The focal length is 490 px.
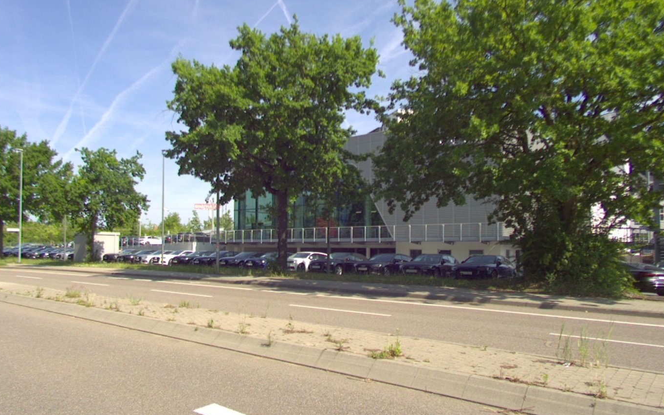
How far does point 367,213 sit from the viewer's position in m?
63.9

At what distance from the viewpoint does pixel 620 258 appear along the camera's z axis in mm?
17083

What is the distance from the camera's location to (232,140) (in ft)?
60.4

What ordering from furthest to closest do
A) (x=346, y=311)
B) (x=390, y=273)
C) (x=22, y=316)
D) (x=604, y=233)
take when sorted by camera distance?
(x=390, y=273) > (x=604, y=233) > (x=346, y=311) > (x=22, y=316)

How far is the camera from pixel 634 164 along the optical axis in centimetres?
2011

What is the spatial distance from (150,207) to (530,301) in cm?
3016

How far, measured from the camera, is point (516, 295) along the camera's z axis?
51.6ft

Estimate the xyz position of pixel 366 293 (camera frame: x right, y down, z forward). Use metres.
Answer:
(1.19, 2.91, 16.89)

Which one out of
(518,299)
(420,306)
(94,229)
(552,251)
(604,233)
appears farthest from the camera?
(94,229)

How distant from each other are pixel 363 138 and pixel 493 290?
28.6m

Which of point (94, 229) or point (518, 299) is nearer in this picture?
point (518, 299)

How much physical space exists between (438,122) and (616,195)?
6737 millimetres

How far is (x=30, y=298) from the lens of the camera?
1057cm

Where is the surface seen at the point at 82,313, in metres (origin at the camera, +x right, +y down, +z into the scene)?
(-4.78, 1.96, 8.84)

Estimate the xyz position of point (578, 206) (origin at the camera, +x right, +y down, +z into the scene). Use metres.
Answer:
(8.44, -0.03, 17.55)

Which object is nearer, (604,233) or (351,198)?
(604,233)

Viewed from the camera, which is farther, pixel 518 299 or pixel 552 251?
pixel 552 251

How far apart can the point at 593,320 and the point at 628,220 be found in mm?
8912

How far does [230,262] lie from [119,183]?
11263mm

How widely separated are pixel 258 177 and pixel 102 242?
970 inches

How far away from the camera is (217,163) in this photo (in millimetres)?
23244

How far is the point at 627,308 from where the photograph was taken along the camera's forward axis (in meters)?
12.8

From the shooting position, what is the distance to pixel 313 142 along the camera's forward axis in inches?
957
